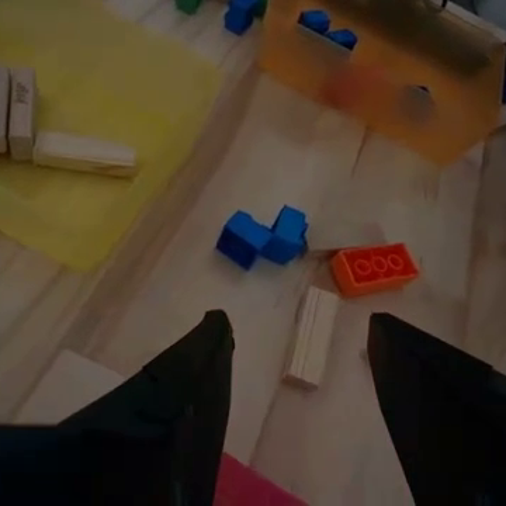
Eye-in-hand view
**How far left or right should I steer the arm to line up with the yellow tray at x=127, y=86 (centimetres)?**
left by 13.2

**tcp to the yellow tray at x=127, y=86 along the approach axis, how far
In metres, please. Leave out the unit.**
0.330

